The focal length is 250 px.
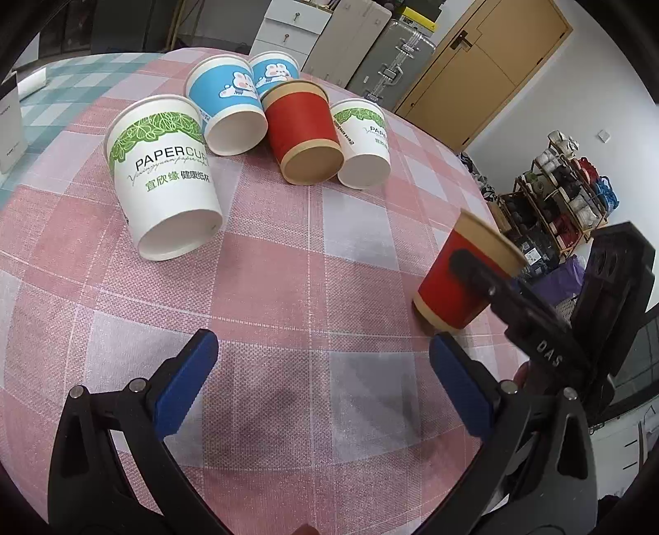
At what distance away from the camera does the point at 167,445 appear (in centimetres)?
8.6

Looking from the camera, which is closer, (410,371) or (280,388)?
(280,388)

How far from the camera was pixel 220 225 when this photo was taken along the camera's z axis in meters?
0.139

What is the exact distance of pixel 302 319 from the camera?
16.1 cm

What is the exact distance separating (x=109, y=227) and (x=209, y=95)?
0.420 ft

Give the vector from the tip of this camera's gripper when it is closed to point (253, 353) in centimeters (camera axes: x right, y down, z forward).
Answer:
(-4.0, 2.0, 0.6)

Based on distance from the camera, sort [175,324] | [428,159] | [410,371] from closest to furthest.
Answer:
[175,324]
[410,371]
[428,159]

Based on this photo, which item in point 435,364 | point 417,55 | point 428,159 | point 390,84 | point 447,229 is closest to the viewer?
point 435,364

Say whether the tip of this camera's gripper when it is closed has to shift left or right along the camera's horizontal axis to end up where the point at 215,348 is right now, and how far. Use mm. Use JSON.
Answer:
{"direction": "left", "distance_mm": 51}

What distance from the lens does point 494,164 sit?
6.310 ft

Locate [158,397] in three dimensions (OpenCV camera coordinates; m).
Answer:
(-0.053, 0.045, 0.060)

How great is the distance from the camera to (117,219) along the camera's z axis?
0.131 metres

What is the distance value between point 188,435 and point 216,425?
0.018m

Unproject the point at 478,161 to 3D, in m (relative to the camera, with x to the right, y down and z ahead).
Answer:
(1.602, -0.997, 2.120)

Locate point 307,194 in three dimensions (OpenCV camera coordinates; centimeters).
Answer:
(-1.4, -5.7, 22.1)

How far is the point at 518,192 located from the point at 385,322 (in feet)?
6.755

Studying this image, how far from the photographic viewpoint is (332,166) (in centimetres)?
21.1

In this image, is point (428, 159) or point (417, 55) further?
point (417, 55)

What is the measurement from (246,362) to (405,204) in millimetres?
247

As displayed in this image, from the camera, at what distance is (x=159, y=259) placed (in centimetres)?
12.9

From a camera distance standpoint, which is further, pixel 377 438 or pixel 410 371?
pixel 410 371

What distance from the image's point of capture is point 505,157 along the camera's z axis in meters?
1.806

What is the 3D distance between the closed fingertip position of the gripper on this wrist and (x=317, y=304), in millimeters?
42

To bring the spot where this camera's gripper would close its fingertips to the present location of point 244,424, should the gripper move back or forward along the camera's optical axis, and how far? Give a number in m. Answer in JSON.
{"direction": "back", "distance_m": 0.018}

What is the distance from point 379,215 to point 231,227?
149 millimetres

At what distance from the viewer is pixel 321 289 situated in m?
0.179

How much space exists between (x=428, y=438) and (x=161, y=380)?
193 mm
